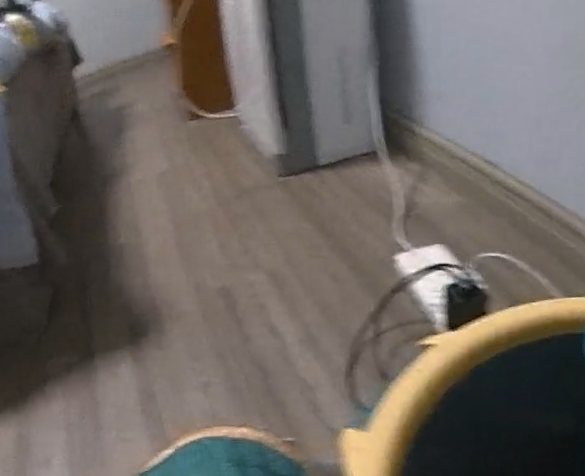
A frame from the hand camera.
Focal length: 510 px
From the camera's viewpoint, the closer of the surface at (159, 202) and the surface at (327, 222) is the surface at (327, 222).
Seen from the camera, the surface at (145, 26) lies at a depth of 297.4 cm.
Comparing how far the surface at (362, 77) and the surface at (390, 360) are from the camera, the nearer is the surface at (390, 360).
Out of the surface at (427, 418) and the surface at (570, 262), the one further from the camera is the surface at (570, 262).
